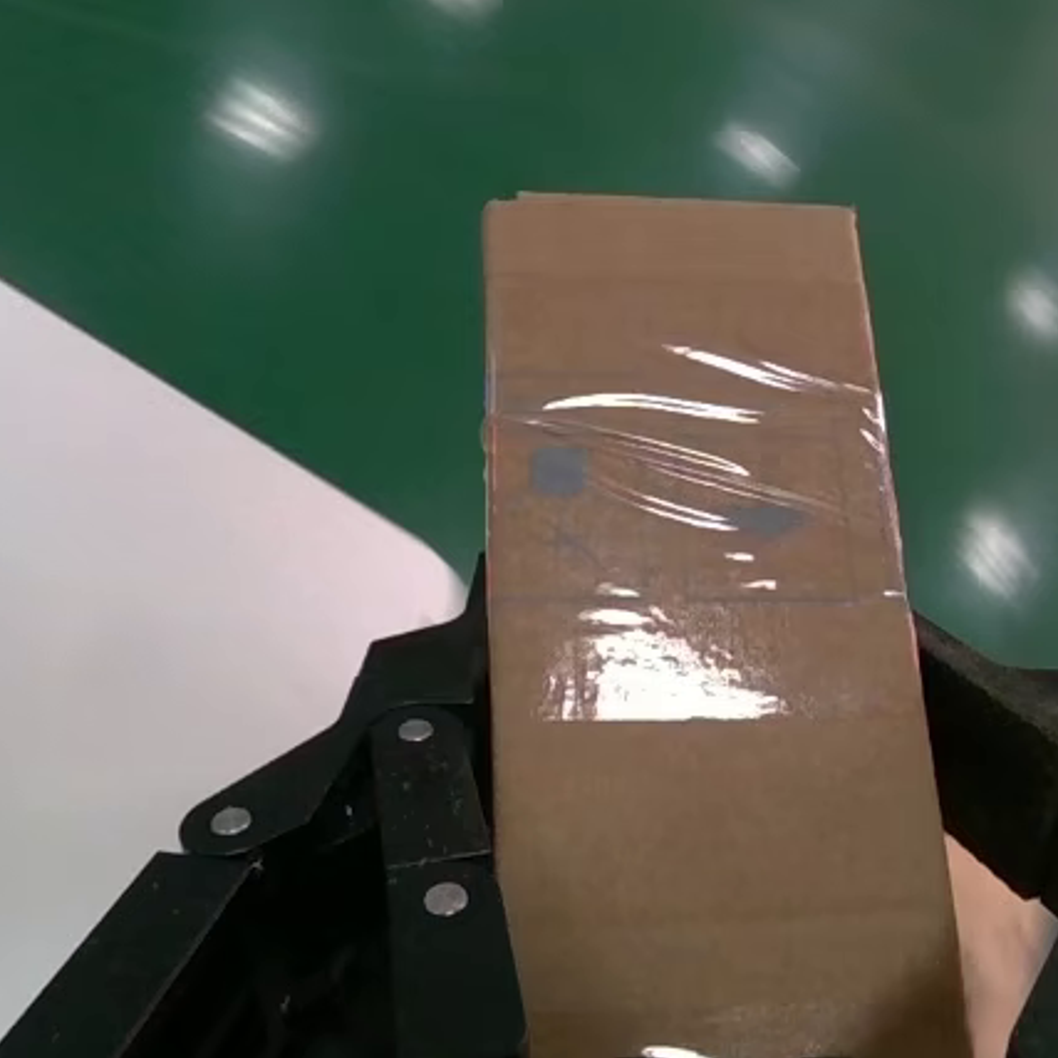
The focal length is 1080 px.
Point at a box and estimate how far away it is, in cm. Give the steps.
Pixel: (714, 801)
Endpoints: (492, 672), (907, 616)
Size in pixels = √((907 - 492)² + (672 - 616)²) = 419 px
Actual size ≈ 5.0 cm
Depth = focal length · actual size / size in pixels = 1080 · 5.0 / 419 = 12.9 cm
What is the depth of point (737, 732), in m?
0.12
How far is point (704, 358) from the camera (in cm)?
13.8
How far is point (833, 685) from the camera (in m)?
0.12
